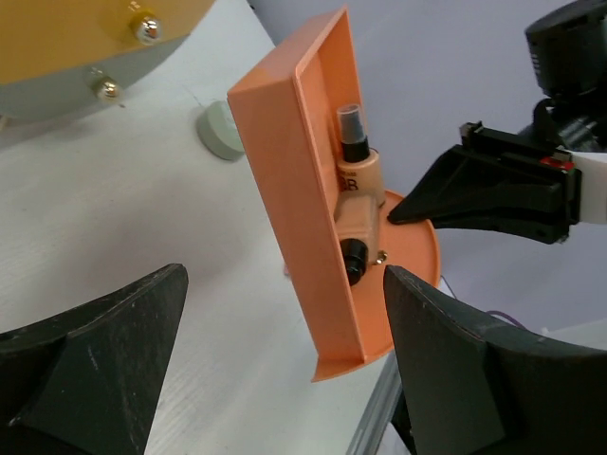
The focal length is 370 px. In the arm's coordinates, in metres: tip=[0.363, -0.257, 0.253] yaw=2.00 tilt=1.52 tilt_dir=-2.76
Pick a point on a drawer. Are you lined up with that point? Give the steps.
Drawer: pixel (295, 209)
Where the gripper would land if lowered straight down: (86, 375)
Gap right in the picture ~ 0.004 m
Gap up in the picture ~ 0.032 m
Picture right, in the arm's axes = (cos(yaw), sin(yaw)) = (cos(2.00), sin(2.00)) = (-0.416, 0.909)
Picture up, in the arm's axes = (-sin(yaw), cos(yaw)) = (-0.909, -0.416)
Move = gap right * picture right + gap up * picture up = 0.004 * (-0.416, 0.909) + 0.032 * (-0.909, -0.416) = (-0.031, -0.010) m
Goal = tip + move = (0.363, -0.257) + (-0.031, -0.010) = (0.332, -0.267) m
Length of the move = sqrt((-0.031)**2 + (-0.010)**2) = 0.033 m
Lined up (within 0.02 m)? 0.033 >= 0.02, so no
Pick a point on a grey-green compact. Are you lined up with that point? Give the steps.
Grey-green compact: pixel (220, 129)
Where the gripper would land if lowered straight down: (86, 375)
Gap right in the picture ~ 0.053 m
Gap up in the picture ~ 0.299 m
Picture right, in the arm's axes = (cos(yaw), sin(yaw)) = (cos(2.00), sin(2.00)) = (-0.416, 0.909)
Picture up, in the arm's axes = (-sin(yaw), cos(yaw)) = (-0.909, -0.416)
Move = gap right * picture right + gap up * picture up = 0.053 * (-0.416, 0.909) + 0.299 * (-0.909, -0.416) = (-0.294, -0.076) m
Goal = tip + move = (0.363, -0.257) + (-0.294, -0.076) = (0.069, -0.333) m
Length of the move = sqrt((-0.294)**2 + (-0.076)**2) = 0.304 m
Lined up (within 0.02 m)? 0.304 >= 0.02, so no
